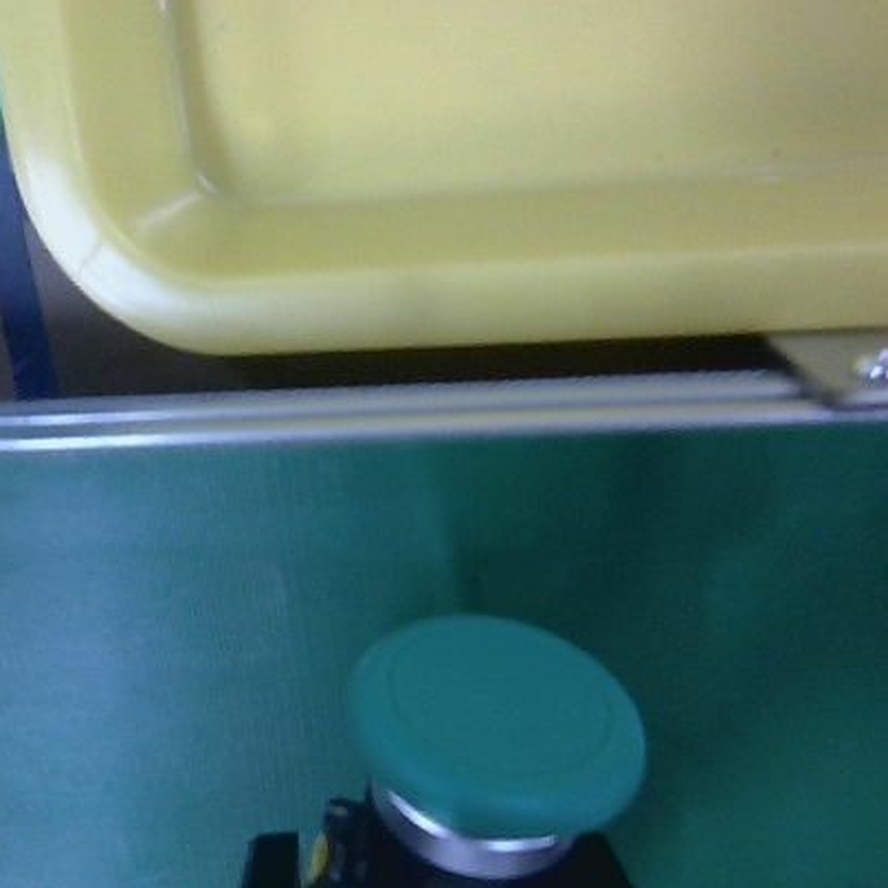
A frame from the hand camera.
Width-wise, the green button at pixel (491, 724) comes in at 0.039m.
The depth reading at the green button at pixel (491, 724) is 0.141m.
